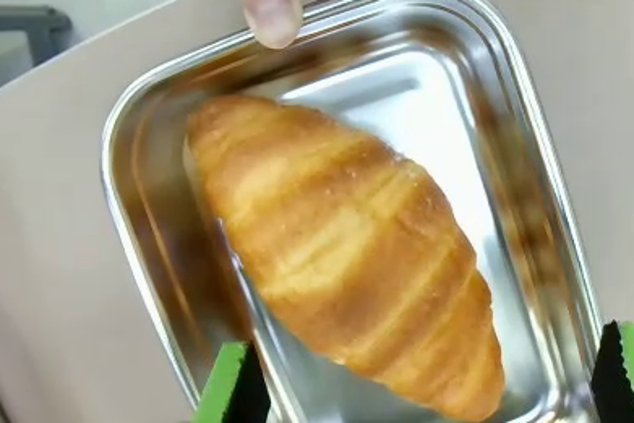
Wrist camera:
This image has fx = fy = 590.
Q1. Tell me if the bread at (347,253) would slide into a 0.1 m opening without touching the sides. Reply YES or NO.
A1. YES

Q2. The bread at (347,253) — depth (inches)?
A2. The bread at (347,253) sits about 6.9 in away.

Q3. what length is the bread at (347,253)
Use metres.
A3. I'd put the bread at (347,253) at 0.136 m.

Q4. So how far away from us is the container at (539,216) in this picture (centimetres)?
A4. Looks like 18.4 cm.

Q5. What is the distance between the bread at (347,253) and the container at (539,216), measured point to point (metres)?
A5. Just about 0.062 m.

